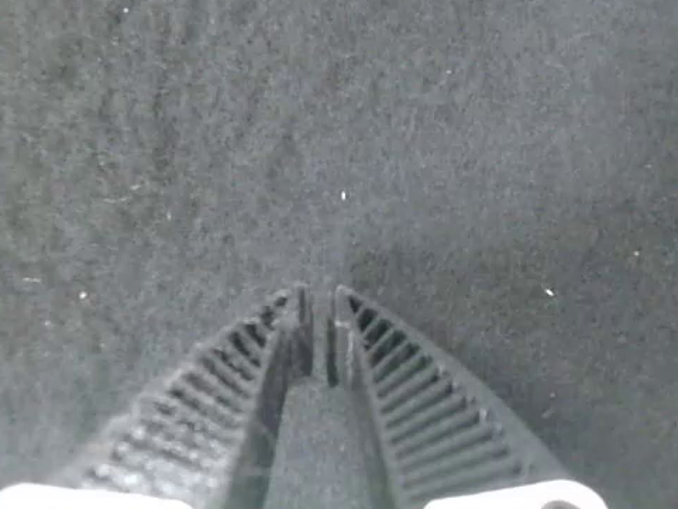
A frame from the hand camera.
pixel (331, 189) z distance from camera = 13.8 cm.
pixel (609, 343) range from camera = 13.3 cm.
pixel (286, 413) camera range = 13.4 cm.
depth reading for pixel (396, 395) = 10.1 cm.
more remote of pixel (230, 449) and pixel (664, 231) = Pixel (664, 231).
pixel (481, 396) observed depth = 9.8 cm.
